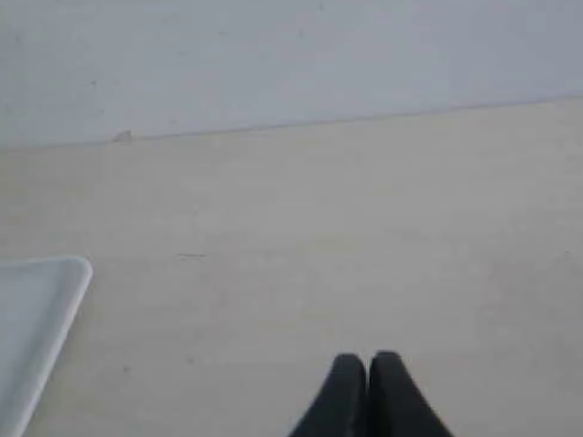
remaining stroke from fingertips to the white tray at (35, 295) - 11.7 inches.
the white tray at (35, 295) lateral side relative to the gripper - Left.
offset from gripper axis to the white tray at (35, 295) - Left by 9.6 inches and down by 4.7 inches.
